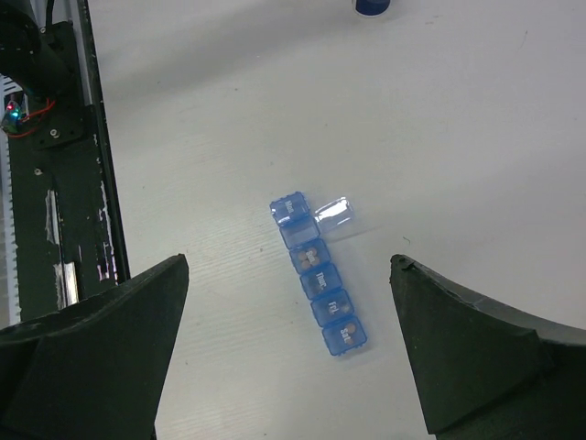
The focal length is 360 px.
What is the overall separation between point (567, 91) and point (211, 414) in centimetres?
54.0

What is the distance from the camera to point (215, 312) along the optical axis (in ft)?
1.249

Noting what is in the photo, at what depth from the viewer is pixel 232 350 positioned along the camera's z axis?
368 millimetres

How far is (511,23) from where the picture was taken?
1.493 ft

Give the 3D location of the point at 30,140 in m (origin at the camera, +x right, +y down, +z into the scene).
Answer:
(-0.339, -0.104, 0.457)

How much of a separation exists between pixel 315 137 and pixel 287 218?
11.5 cm

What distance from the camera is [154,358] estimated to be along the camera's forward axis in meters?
0.114

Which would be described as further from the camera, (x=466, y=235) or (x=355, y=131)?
(x=355, y=131)

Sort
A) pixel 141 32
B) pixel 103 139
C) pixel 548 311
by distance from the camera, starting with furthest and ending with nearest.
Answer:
pixel 141 32, pixel 103 139, pixel 548 311

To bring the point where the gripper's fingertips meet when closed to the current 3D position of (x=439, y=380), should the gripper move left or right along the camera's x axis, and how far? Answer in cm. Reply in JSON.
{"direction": "right", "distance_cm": 4.3}

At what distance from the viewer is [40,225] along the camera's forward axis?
0.423 metres

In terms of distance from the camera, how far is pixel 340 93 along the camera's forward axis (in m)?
0.445

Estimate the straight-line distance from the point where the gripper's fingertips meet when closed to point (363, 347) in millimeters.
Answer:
247

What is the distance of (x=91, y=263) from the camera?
406mm

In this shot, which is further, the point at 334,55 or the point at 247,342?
the point at 334,55

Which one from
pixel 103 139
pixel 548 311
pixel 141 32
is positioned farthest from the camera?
pixel 141 32

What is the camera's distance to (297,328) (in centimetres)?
36.9

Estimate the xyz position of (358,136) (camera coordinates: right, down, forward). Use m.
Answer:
(0.078, -0.101, 0.426)

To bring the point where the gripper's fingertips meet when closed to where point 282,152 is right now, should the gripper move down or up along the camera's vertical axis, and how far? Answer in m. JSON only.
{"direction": "up", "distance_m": 0.099}

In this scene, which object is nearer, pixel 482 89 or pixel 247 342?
pixel 247 342

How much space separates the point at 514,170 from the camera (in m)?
0.398

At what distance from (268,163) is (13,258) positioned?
319 millimetres

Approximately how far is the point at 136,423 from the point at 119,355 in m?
0.026

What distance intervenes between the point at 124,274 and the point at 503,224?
420 millimetres

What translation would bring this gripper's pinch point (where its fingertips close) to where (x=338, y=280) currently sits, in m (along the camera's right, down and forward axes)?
(0.047, 0.043, 0.207)

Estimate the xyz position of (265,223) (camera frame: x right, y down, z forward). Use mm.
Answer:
(-30, 2, 405)

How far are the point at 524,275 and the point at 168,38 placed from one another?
1.742ft
